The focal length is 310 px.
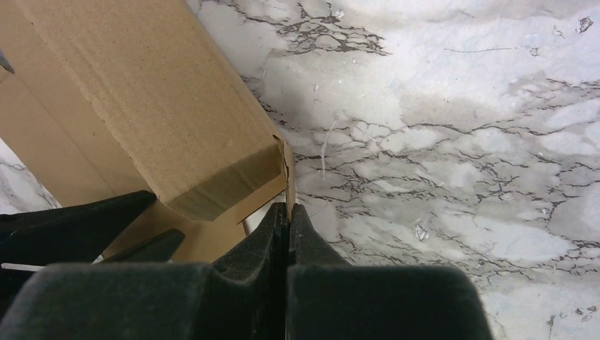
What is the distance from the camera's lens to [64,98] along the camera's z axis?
0.742 ft

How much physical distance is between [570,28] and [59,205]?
1.253ft

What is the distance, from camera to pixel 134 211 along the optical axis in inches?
8.78

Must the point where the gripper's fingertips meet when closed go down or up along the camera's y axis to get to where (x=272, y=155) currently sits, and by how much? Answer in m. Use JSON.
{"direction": "up", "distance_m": 0.026}

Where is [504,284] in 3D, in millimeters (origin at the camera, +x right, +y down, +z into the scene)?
(131, 73, 196)

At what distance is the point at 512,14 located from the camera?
0.553 ft

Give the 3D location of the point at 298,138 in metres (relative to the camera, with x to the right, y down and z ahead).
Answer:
(-0.002, -0.022, 0.207)

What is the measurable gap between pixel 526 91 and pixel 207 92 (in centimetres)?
17.5

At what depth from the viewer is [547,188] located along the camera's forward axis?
0.594ft

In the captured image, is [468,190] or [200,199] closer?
[200,199]

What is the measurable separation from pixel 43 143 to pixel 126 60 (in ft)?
0.567

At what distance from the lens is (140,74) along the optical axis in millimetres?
127

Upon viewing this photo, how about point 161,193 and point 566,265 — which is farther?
point 566,265

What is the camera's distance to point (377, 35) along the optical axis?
0.606 feet

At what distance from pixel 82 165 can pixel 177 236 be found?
105mm

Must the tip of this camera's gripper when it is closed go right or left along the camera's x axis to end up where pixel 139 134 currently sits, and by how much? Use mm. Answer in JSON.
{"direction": "left", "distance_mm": 59}

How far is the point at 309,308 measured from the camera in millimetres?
31

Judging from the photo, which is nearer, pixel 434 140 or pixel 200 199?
pixel 200 199

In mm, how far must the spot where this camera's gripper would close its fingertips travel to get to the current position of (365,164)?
73

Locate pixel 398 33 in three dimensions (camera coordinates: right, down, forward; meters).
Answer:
(0.058, -0.082, 0.182)

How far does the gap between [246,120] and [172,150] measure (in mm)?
32

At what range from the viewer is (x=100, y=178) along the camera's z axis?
0.776ft

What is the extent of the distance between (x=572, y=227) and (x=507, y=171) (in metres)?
0.051

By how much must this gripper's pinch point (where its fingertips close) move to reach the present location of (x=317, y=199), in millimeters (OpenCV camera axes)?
(16, 0, 63)

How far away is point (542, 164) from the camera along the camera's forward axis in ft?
0.588
